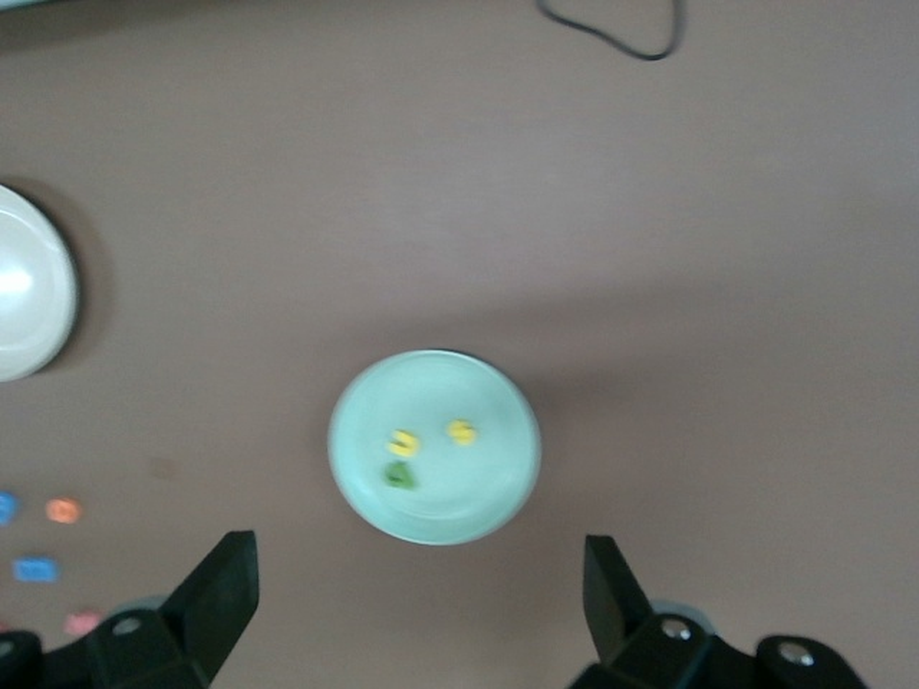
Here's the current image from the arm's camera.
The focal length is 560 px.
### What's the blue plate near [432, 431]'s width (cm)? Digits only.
20.6

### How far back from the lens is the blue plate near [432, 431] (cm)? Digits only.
56.0

